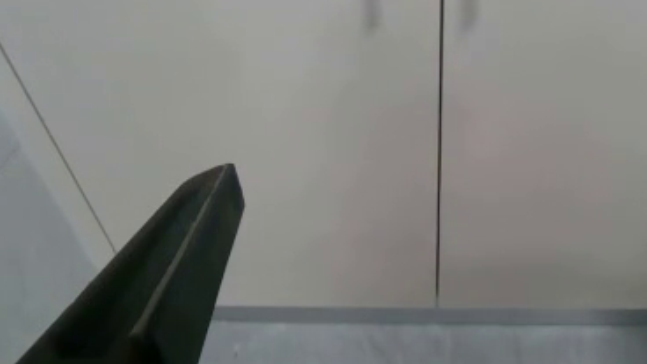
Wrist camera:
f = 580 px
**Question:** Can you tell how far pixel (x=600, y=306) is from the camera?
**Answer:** Approximately 68.8 cm.

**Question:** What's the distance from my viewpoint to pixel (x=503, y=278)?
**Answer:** Approximately 67.9 cm.

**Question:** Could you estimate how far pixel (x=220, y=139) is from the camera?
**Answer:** Approximately 59.0 cm.

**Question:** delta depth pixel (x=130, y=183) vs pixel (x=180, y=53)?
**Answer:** Approximately 11.9 cm.

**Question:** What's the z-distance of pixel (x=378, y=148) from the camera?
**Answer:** Approximately 57.0 cm.

